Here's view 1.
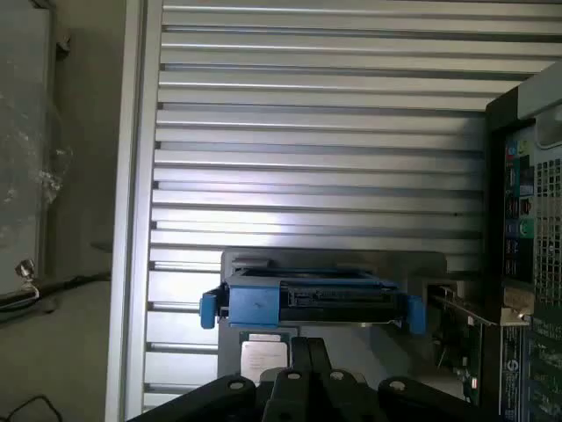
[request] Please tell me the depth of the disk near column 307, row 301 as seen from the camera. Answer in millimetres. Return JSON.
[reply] {"estimate_mm": 181}
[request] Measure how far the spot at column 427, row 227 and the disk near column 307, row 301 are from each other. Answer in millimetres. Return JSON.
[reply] {"estimate_mm": 202}
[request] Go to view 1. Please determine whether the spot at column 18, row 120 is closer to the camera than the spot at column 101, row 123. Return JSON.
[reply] {"estimate": true}
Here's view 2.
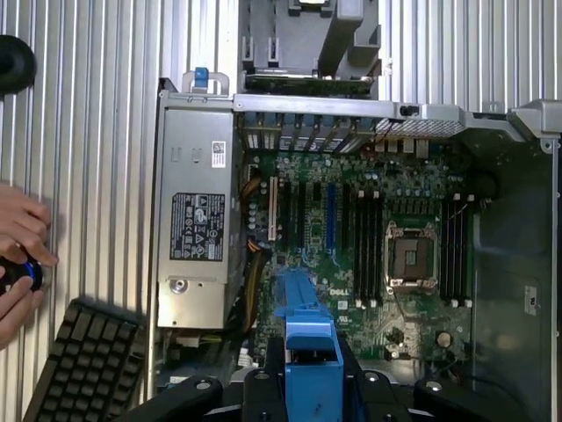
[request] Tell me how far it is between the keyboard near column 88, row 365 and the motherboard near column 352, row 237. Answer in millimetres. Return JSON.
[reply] {"estimate_mm": 388}
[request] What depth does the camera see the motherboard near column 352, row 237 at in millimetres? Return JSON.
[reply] {"estimate_mm": 481}
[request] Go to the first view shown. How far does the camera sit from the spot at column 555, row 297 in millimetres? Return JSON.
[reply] {"estimate_mm": 257}
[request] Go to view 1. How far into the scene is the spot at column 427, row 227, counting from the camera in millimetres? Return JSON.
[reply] {"estimate_mm": 334}
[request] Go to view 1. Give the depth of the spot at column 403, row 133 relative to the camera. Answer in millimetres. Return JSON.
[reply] {"estimate_mm": 337}
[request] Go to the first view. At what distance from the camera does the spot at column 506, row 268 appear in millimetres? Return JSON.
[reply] {"estimate_mm": 308}
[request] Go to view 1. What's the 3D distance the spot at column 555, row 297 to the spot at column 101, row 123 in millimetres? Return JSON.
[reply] {"estimate_mm": 1315}
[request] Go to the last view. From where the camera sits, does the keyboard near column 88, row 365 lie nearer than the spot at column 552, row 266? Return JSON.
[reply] {"estimate": false}
